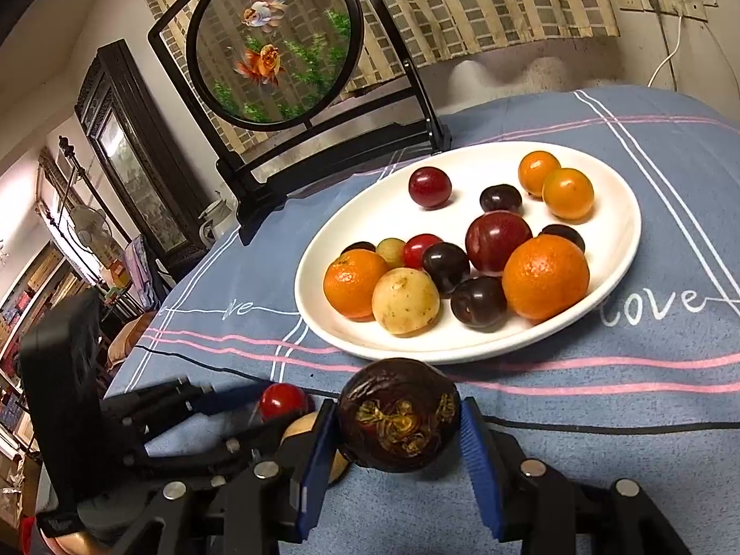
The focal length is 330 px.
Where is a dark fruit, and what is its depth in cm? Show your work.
Location: (478, 301)
Edge pixels: (472, 279), (484, 327)
Apparent span = √((484 - 472)² + (327 - 279)²) = 49 px
Actual span ≈ 2.6 cm
Distance from the camera = focal length · actual span / apparent span = 330 · 2.6 / 49 = 17.5 cm
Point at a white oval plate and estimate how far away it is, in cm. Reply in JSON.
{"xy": [380, 212], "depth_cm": 30.4}
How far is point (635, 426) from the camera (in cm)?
11.0
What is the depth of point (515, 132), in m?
0.339
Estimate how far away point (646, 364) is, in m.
0.121
